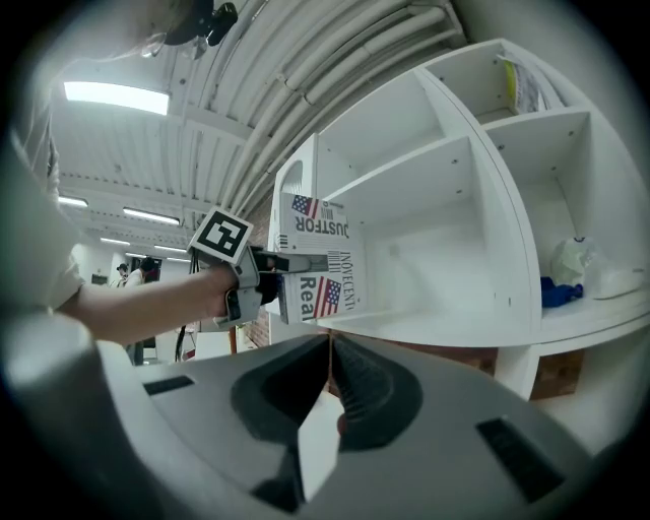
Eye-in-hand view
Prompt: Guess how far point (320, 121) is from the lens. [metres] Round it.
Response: 0.95 m

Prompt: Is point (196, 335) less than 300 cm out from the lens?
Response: yes

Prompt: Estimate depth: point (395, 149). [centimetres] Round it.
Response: 50 cm

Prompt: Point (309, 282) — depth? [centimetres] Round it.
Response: 30 cm

